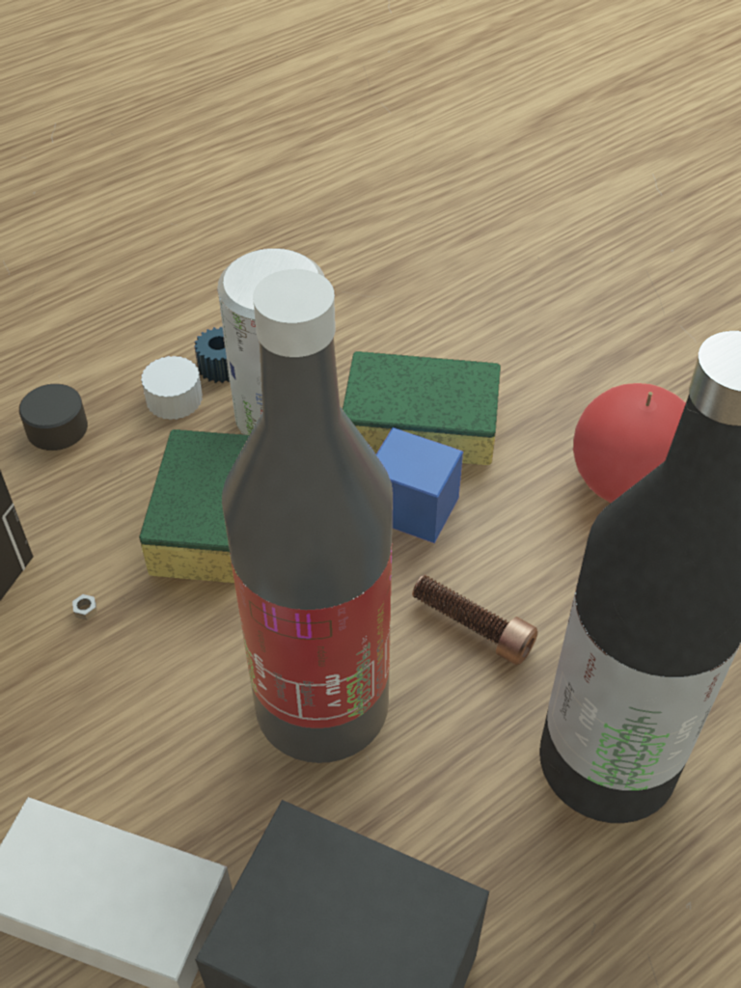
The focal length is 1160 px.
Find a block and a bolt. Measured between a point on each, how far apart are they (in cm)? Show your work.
Block: at (421, 482), depth ~ 70.3 cm
Bolt: at (479, 619), depth ~ 67.5 cm
Offset in the image plane ~ 8.6 cm
Depth offset = 70.3 - 67.5 = 2.8 cm
Distance = sqrt(offset in the image plane**2 + depth offset**2) = sqrt(8.6**2 + 2.8**2) = 9.0 cm
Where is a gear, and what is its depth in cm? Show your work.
Location: (212, 355)
Edge pixels: (207, 329), (214, 382)
Apparent span = sqrt((214 - 207)**2 + (382 - 329)**2) = 53 px
True span ~ 3.8 cm
Depth = focal length * true span / apparent span = 1160 * 3.8 / 53 = 83.2 cm
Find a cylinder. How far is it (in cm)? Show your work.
Location: (53, 417)
Edge pixels: (43, 385), (64, 448)
Apparent span = sqrt((64 - 43)**2 + (448 - 385)**2) = 66 px
True span ~ 4.6 cm
Depth = focal length * true span / apparent span = 1160 * 4.6 / 66 = 80.8 cm
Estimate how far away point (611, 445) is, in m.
0.704
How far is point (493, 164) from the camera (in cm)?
98.9
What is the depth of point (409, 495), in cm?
70.7
